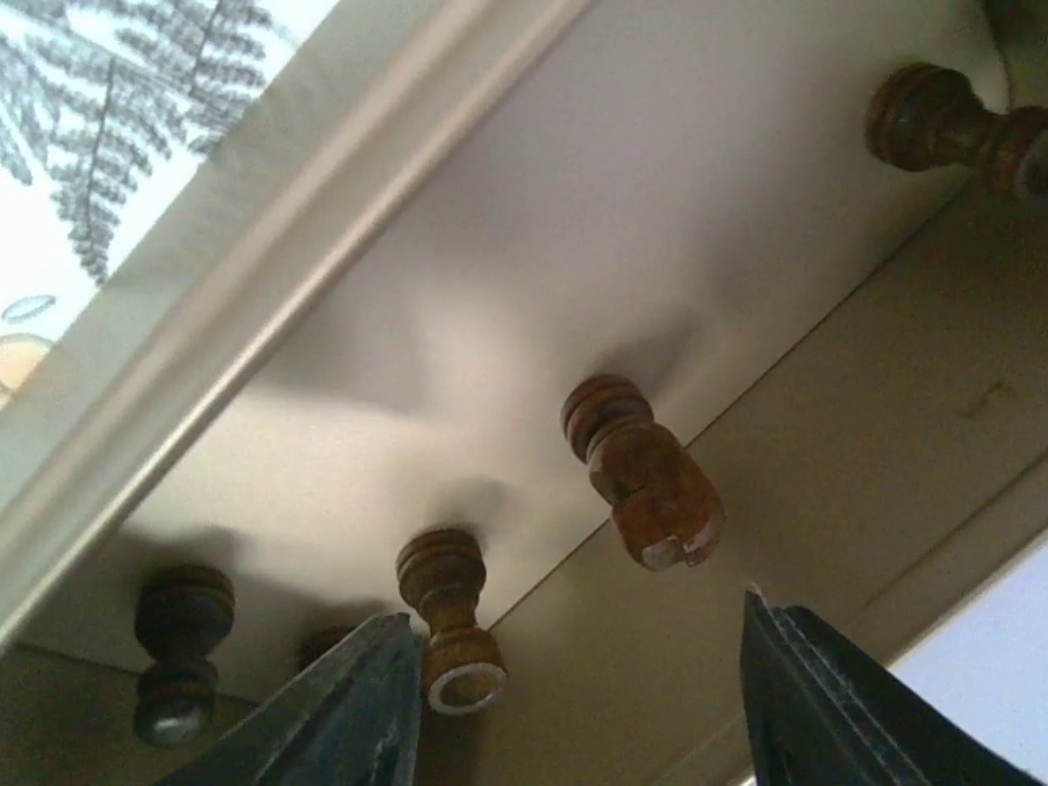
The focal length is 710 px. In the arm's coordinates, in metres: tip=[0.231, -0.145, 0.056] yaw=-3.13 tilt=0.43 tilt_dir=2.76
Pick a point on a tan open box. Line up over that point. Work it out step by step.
Tan open box: pixel (261, 279)
Spot straight below the gripper: (497, 448)
Gap right in the image ≈ -0.027 m
Gap up in the image ≈ 0.060 m
Image right, in the arm's axes = (cos(yaw), sin(yaw)) = (cos(-3.13), sin(-3.13)) = (-1.000, -0.012)
Image up, in the arm's axes = (-sin(yaw), cos(yaw)) = (0.012, -1.000)
Move = gap right * image right + gap up * image up = -0.027 * (-1.000, -0.012) + 0.060 * (0.012, -1.000) = (0.028, -0.060) m
Target = tip + move = (0.231, -0.145) + (0.028, -0.060) = (0.259, -0.205) m
Distance to move = sqrt(0.028^2 + (-0.060)^2) = 0.066 m
Lined up before the move (within 0.02 m)? 0.066 >= 0.02, so no
